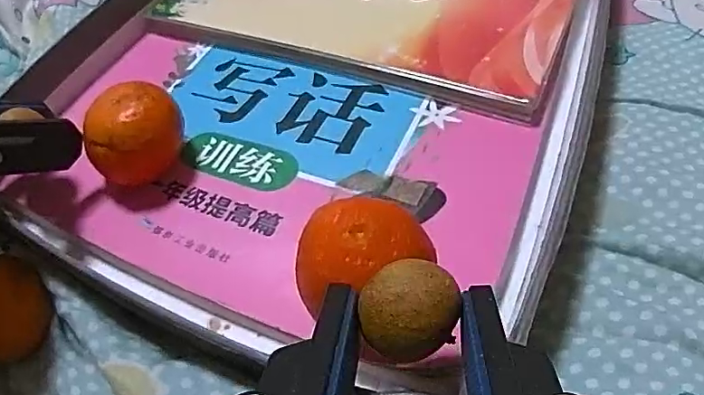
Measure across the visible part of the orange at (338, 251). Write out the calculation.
Real size ≈ 3.4 cm
Edge pixels: (296, 271), (413, 217)
Apparent size = √((413 - 296)² + (271 - 217)²) = 129 px
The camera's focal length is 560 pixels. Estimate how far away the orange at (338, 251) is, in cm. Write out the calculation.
Distance from the camera = focal length · real size / apparent size = 560 · 3.4 / 129 = 14.8 cm
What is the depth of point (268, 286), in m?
0.17
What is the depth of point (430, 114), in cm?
21.9
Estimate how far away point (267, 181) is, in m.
0.20
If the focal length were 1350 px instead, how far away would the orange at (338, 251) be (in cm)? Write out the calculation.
Distance from the camera = focal length · real size / apparent size = 1350 · 3.4 / 129 = 35.6 cm
